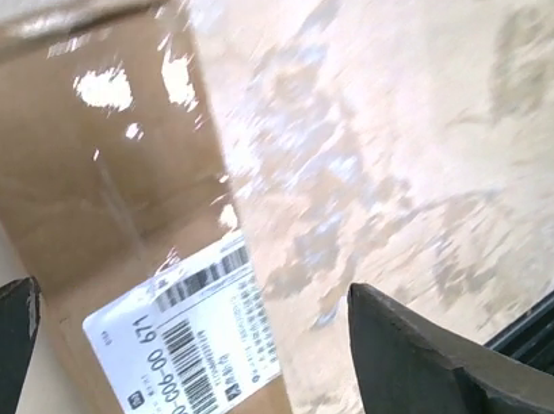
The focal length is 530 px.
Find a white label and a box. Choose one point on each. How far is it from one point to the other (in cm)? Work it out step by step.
White label: at (182, 347), depth ≈ 19.1 cm
Box: at (73, 103), depth ≈ 14.1 cm
Gap across the image ≈ 8.3 cm
Depth gap = 19.1 − 14.1 = 5.0 cm
Distance = √(gap across the image² + depth gap²) = √(8.3² + 5.0²) = 9.7 cm
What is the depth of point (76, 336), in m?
0.165
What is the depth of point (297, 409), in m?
0.360
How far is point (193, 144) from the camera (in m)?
0.168
